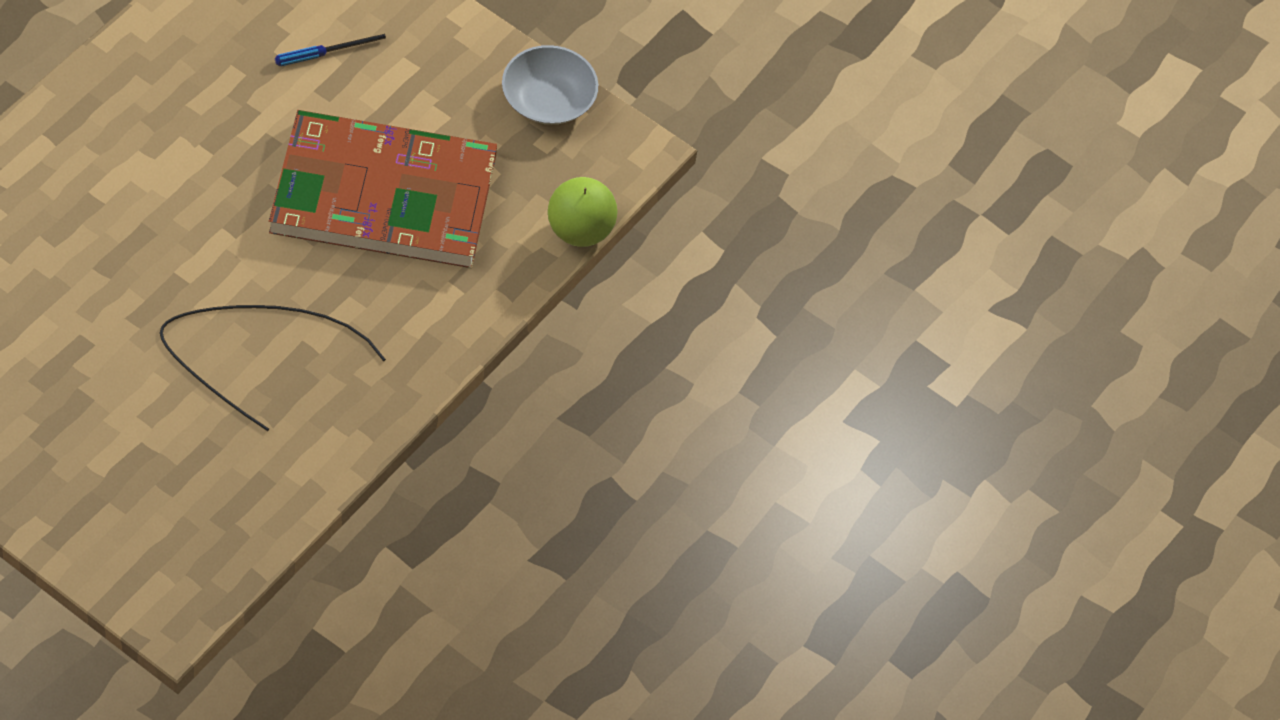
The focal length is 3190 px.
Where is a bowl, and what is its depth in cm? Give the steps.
Location: (550, 84)
Edges: (502, 85), (597, 85)
Size in the image = 597 - 502 = 95 px
Actual size ≈ 11.1 cm
Distance from the camera = focal length · actual size / size in the image = 3190 · 11.1 / 95 = 372.7 cm
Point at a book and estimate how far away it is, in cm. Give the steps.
Location: (383, 188)
Edges: (281, 171), (484, 206)
Size in the image = √((484 - 281)² + (206 - 171)²) = 206 px
Actual size ≈ 23.5 cm
Distance from the camera = focal length · actual size / size in the image = 3190 · 23.5 / 206 = 363.9 cm
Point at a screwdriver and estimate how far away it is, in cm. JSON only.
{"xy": [319, 51], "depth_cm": 373.8}
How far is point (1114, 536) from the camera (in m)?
4.47
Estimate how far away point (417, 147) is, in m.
3.66
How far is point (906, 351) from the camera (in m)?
4.60
